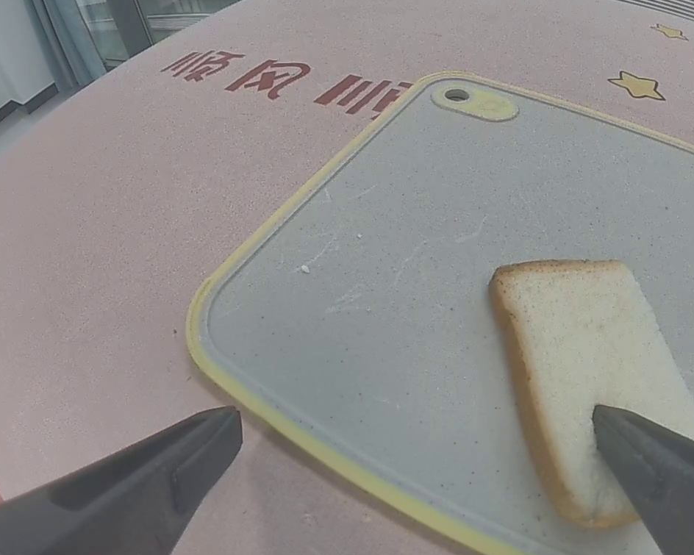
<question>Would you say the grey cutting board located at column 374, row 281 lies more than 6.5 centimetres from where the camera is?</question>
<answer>Yes</answer>
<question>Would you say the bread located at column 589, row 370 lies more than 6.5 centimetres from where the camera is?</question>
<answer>Yes</answer>
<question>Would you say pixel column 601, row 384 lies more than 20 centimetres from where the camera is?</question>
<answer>No</answer>
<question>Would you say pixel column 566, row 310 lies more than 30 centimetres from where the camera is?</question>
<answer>No</answer>
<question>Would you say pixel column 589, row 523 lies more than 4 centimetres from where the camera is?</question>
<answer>Yes</answer>
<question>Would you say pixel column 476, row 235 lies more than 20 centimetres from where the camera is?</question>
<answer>No</answer>
